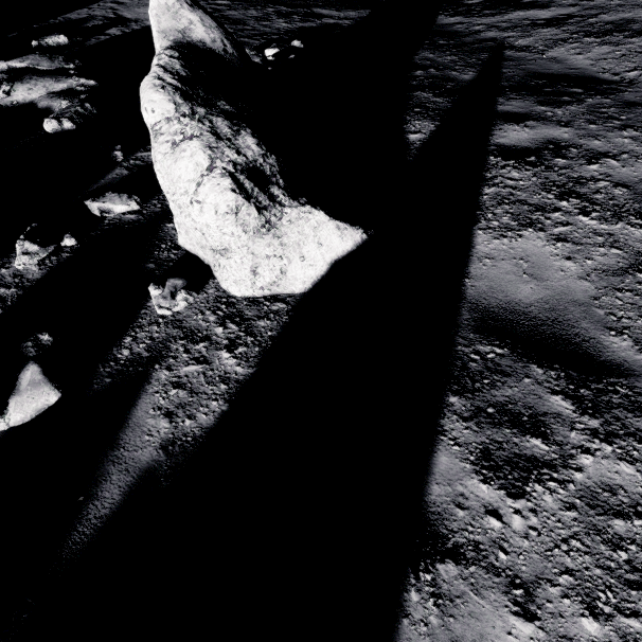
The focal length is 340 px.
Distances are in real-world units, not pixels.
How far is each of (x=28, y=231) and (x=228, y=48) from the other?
318 cm

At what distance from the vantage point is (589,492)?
236 cm

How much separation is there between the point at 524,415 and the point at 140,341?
3.53 metres

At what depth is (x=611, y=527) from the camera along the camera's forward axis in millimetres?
2241

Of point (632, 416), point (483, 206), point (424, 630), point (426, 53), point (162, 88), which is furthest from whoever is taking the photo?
point (426, 53)

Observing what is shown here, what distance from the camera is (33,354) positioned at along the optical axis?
3.12 meters

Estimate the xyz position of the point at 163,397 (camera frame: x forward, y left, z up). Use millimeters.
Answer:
(3047, 1402, -677)

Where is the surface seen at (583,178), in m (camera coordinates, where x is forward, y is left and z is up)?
(4.16, -3.27, 1.79)

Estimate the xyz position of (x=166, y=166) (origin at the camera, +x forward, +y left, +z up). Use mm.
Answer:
(3052, 1390, 1396)

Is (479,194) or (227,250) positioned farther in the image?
(479,194)

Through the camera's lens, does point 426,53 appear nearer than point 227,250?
No

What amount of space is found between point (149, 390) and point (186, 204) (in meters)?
1.73

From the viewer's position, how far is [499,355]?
3017mm

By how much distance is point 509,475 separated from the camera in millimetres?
2488

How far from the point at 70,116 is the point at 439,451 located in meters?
7.43

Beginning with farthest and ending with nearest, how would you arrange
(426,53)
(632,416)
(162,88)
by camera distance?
(426,53), (162,88), (632,416)

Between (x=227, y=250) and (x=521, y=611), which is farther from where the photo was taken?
(x=227, y=250)

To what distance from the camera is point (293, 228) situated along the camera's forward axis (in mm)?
3455

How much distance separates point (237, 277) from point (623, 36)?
8.91 meters

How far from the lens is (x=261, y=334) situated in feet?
11.1

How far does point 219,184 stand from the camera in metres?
2.99

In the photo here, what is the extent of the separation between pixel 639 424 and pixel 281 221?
344 centimetres

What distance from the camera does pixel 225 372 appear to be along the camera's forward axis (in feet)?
10.4
